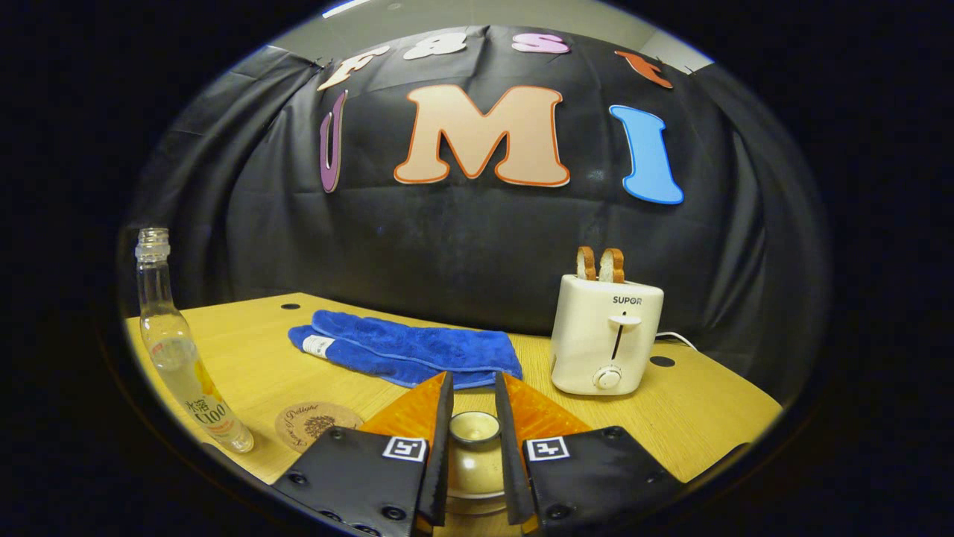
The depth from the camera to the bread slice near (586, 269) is 325 millimetres.
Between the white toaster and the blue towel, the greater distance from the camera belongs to the blue towel.
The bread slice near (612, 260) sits 324 millimetres from the camera.
